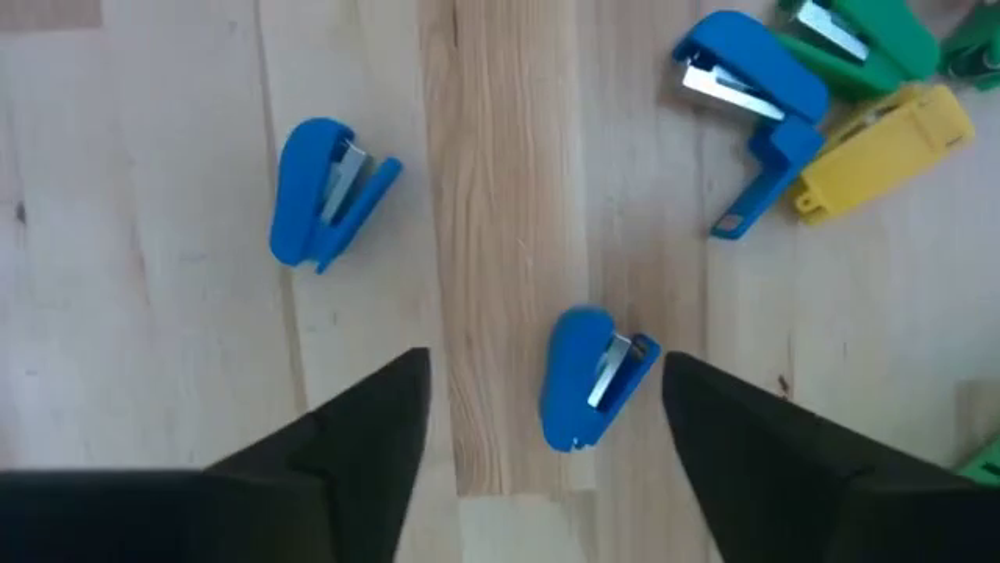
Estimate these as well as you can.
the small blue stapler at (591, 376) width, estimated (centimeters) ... 2.6
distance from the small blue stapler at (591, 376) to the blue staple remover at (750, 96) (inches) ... 3.3
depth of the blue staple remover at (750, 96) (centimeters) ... 12.8
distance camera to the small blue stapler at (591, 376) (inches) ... 5.6
